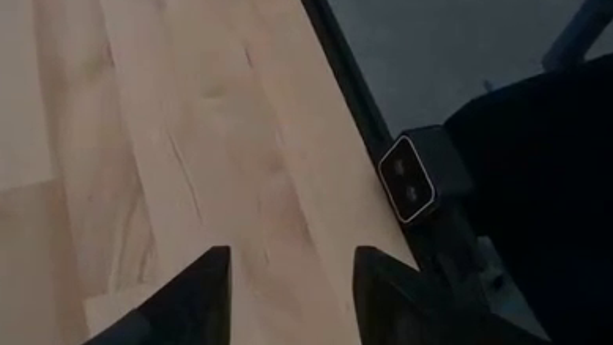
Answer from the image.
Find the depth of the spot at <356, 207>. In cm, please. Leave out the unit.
33.3

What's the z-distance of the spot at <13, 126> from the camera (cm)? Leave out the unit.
31.5

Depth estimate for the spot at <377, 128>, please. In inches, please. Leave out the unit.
14.2

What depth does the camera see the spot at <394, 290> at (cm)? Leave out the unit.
8.4

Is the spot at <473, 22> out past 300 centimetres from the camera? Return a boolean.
False

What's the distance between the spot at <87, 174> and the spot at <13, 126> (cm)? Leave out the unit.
6.1

